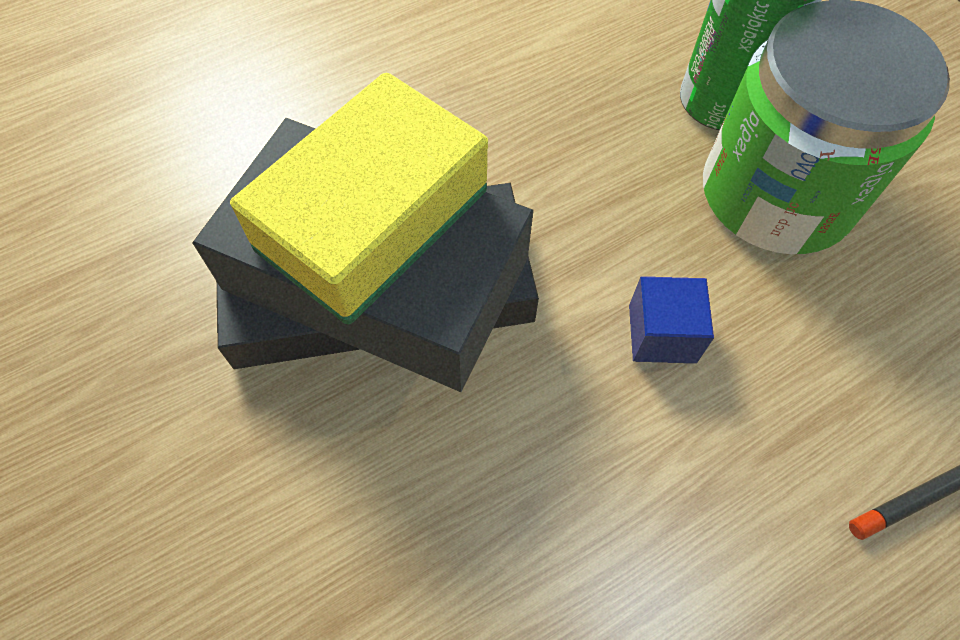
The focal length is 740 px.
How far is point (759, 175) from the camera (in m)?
0.36
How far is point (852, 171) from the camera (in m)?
0.34
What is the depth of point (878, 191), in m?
0.36
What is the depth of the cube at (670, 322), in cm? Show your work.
Actual size ≈ 4.3 cm
Endpoints: (670, 362), (672, 277)
Apparent size = √((672 - 670)² + (362 - 277)²) = 85 px
Depth = focal length × actual size / apparent size = 740 × 4.3 / 85 = 37.4 cm
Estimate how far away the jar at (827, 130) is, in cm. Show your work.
Actual size ≈ 8.5 cm
Endpoints: (746, 70), (892, 179)
Apparent size = √((892 - 746)² + (179 - 70)²) = 182 px
Depth = focal length × actual size / apparent size = 740 × 8.5 / 182 = 34.6 cm
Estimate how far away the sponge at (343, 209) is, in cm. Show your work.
Actual size ≈ 9.7 cm
Endpoints: (280, 272), (445, 110)
Apparent size = √((445 - 280)² + (272 - 110)²) = 231 px
Depth = focal length × actual size / apparent size = 740 × 9.7 / 231 = 31.1 cm
